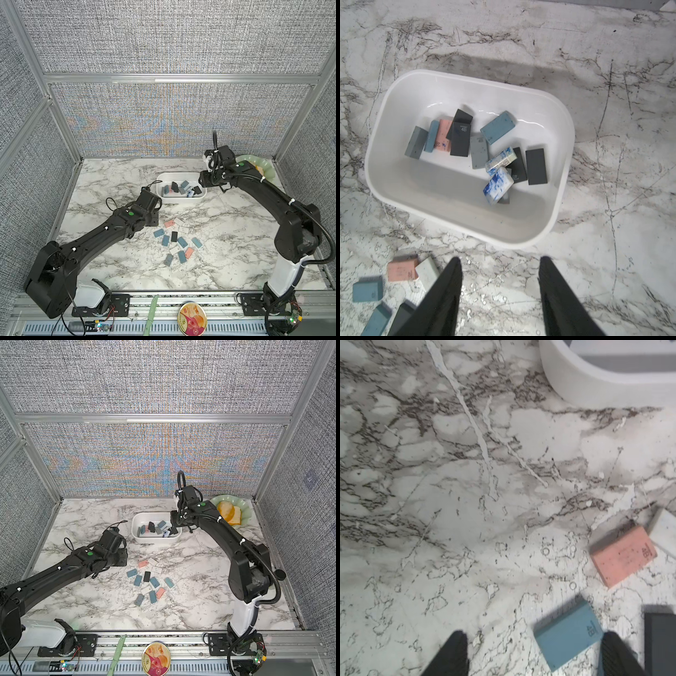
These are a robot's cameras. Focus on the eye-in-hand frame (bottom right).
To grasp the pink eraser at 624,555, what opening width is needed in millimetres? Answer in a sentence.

The physical width of the pink eraser at 624,555 comes out to 25mm.

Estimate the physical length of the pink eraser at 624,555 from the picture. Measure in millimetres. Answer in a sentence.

Measured along its longest side, the pink eraser at 624,555 is about 44mm.

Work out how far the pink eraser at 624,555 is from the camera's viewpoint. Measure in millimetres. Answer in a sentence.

The pink eraser at 624,555 has a depth from the camera of 197mm.

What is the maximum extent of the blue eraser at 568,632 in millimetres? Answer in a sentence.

The length of the blue eraser at 568,632 is about 42mm.

